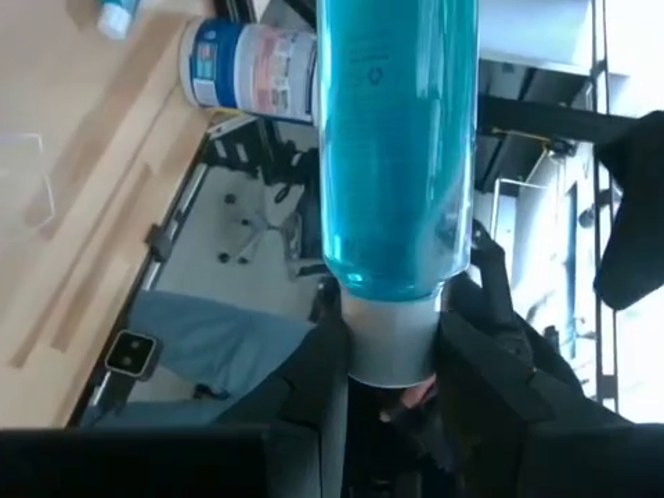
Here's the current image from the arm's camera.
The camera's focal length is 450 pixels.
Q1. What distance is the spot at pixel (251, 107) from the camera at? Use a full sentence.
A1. From the viewpoint of this photo, the spot at pixel (251, 107) is 53.3 cm away.

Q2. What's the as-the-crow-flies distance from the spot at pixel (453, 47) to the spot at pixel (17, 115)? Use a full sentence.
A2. Measured in 3D, the distance from the spot at pixel (453, 47) to the spot at pixel (17, 115) is 36.1 cm.

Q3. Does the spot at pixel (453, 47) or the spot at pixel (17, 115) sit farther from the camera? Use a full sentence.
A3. When the spot at pixel (453, 47) and the spot at pixel (17, 115) are compared by camera distance, the farther is the spot at pixel (17, 115).

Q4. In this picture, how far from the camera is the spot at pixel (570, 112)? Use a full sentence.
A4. Measured from the camera, the spot at pixel (570, 112) is 59.5 cm away.

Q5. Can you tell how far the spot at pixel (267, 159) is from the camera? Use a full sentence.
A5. In camera coordinates, the spot at pixel (267, 159) has a depth of 84.2 cm.

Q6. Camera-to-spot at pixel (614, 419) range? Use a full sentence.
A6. Seen from the camera, the spot at pixel (614, 419) lies at a depth of 5.7 cm.

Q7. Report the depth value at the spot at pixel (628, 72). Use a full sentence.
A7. The distance from the camera to the spot at pixel (628, 72) is 321.8 cm.

